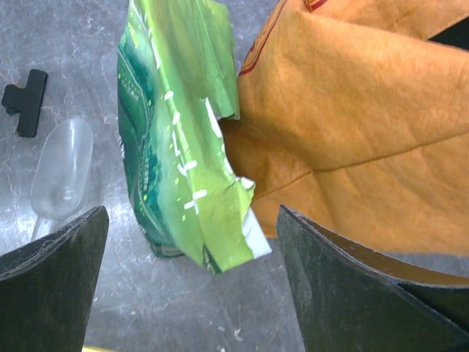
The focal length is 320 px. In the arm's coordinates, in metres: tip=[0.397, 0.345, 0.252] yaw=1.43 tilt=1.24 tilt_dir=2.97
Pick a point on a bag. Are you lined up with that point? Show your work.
Bag: at (366, 141)
Where the gripper would land if lowered vertically: (182, 240)
Gap right in the picture ≈ 0.129 m
Gap up in the picture ≈ 0.066 m
Picture right, in the arm's axes = (cos(yaw), sin(yaw)) = (cos(1.43), sin(1.43)) = (0.140, 0.990)
Picture up, in the arm's axes = (-sin(yaw), cos(yaw)) = (-0.990, 0.140)
Move = gap right × picture right + gap up × picture up = 0.129 × (0.140, 0.990) + 0.066 × (-0.990, 0.140) = (-0.047, 0.137) m
New position = tip + move = (0.397, 0.345) + (-0.047, 0.137) = (0.350, 0.482) m
Length of the move = √((-0.047)² + 0.137²) = 0.145 m
Lined up (within 0.02 m)? 0.145 ≥ 0.02, so no
